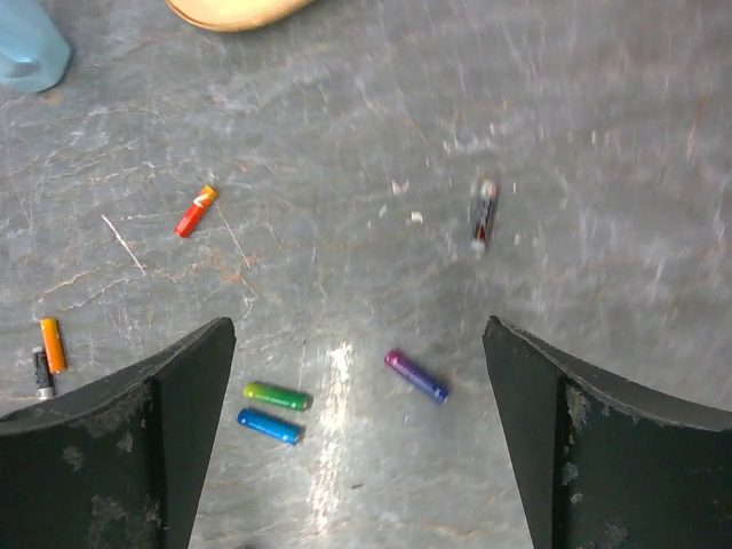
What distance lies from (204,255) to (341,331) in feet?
0.395

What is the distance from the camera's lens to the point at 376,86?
1.030 feet

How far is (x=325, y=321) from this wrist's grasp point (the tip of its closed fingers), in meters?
0.149

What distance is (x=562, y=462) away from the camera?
0.094m

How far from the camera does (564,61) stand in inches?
11.12

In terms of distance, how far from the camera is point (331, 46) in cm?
32.9

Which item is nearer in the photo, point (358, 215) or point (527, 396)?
point (527, 396)

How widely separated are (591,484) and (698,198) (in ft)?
0.779

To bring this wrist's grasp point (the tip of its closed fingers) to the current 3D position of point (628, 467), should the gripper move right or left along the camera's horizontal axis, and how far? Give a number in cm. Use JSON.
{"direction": "right", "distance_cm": 4.5}

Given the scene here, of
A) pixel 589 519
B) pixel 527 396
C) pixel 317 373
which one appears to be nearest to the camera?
pixel 589 519

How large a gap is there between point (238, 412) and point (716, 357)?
285mm

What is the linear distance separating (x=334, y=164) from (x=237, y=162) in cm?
7.7

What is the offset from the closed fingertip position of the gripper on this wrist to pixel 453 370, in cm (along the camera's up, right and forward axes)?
(-3.9, 5.6, 12.0)

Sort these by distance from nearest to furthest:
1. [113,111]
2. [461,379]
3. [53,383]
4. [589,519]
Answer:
[589,519], [461,379], [53,383], [113,111]

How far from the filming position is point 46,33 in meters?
0.366

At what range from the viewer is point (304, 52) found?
334mm

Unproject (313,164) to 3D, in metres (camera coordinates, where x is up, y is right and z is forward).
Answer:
(0.079, -0.035, 0.317)

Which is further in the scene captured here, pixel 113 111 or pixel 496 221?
pixel 113 111

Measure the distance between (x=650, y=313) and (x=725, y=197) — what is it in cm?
7.8

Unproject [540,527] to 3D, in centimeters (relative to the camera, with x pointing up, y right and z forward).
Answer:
(-6.0, 4.2, 10.6)

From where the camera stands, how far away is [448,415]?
10.47 inches

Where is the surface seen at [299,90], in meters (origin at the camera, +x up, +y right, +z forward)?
(0.137, -0.048, 0.330)

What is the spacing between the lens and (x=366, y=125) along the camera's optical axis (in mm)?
311

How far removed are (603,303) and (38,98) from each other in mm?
490

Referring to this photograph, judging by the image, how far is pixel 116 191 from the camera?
1.182 ft

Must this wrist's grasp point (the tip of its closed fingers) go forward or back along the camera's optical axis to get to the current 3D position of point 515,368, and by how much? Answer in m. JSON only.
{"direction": "back", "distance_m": 0.028}
